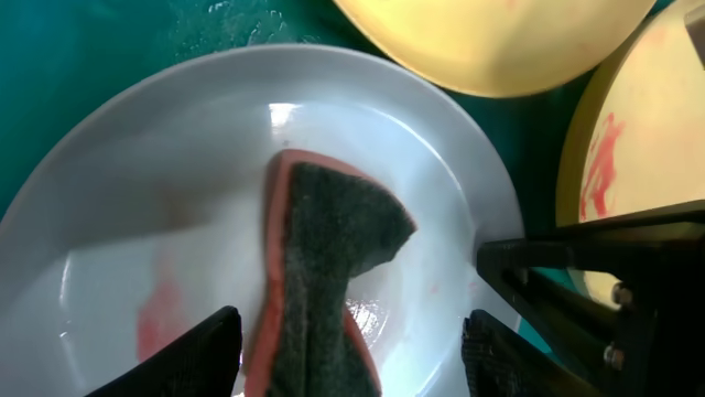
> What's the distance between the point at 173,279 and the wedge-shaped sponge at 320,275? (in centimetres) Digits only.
5.5
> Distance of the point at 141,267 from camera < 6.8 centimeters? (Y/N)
N.
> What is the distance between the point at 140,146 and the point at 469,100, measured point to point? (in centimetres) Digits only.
12.7
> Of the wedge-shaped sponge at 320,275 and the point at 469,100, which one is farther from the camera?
point at 469,100
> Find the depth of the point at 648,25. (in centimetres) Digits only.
16.3
